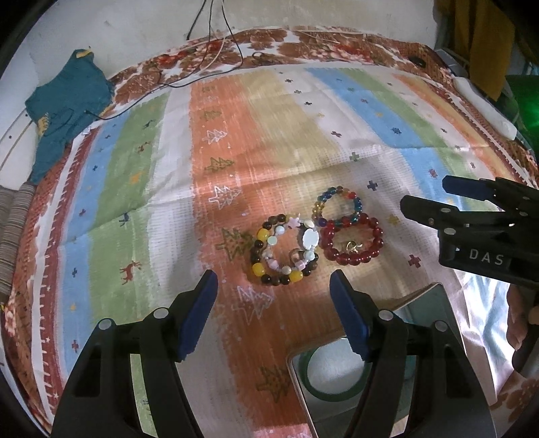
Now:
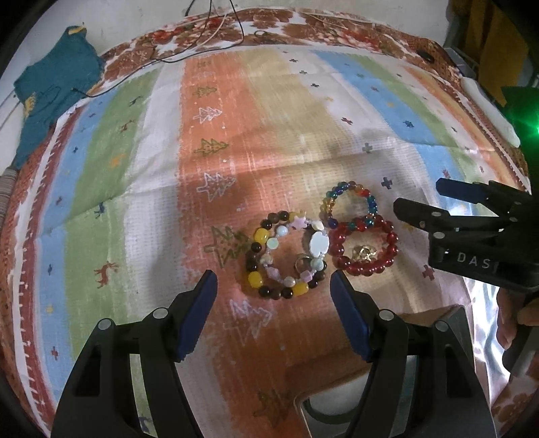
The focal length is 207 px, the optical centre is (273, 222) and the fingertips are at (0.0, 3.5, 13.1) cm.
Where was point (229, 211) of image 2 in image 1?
[236, 216]
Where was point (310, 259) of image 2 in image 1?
[303, 251]
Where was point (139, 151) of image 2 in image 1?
[157, 169]
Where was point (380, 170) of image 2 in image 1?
[365, 175]
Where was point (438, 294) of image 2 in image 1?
[425, 280]
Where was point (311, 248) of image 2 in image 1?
[304, 242]
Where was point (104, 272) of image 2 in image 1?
[129, 270]
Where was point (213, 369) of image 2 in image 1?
[222, 344]
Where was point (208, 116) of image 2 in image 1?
[215, 137]
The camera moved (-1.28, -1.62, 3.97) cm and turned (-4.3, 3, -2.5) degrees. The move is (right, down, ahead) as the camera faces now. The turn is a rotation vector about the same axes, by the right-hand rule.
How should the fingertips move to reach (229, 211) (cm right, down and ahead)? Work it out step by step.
In image 1: (236, 216)
Lens distortion: small
Without the rotation = (236, 216) rotated by (4.3, -3, 2.5) degrees = (225, 198)
Shift in y = 198 - 211 = -13 px
Pixels from centre = 198 - 222 = -24 px
Depth = (focal length · move down - pixels from centre · move ahead) / shift = (207 · (-1.62) - (-24) · 3.97) / (-13) = (-335.34 - (-95.28)) / (-13) = -240.06 / (-13) = 18.5 cm
Right of the camera = (x - centre x) · depth / focal length = (229 - 273) · 18.5 / 207 = -3.9 cm
Down from the camera = (y - centre y) · depth / focal length = (211 - 222) · 18.5 / 207 = -1.0 cm
Offset = (right, down, depth) - fingertips = (-3.9, -1.0, 18.5) - (0.0, 3.5, 13.1) = (-3.9, -4.5, 5.4) cm
Between the fingers? no
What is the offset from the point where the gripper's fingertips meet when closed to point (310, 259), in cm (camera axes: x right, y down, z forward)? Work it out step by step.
In image 1: (303, 251)
Lens distortion: small
Without the rotation = (303, 251) rotated by (4.3, -3, 2.5) degrees = (291, 236)
Shift in y = 236 - 259 = -23 px
Pixels from centre = 236 - 222 = 14 px
Depth = (focal length · move down - pixels from centre · move ahead) / shift = (207 · (-1.62) - 14 · 3.97) / (-23) = (-335.34 - 55.58) / (-23) = -390.92 / (-23) = 17.0 cm
Right of the camera ≈ 3.2 cm
Down from the camera ≈ 3.1 cm
Offset = (right, down, depth) - fingertips = (3.2, 3.1, 17.0) - (0.0, 3.5, 13.1) = (3.2, -0.4, 3.9) cm
Between the fingers? no
